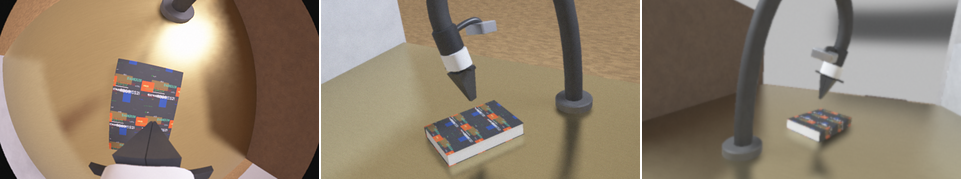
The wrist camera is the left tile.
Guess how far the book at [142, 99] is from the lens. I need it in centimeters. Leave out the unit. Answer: 19.0
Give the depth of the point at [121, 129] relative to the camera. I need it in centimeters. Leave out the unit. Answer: 18.5
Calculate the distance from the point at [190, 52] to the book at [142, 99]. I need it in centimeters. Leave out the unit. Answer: 15.9
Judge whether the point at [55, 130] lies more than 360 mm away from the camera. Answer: no
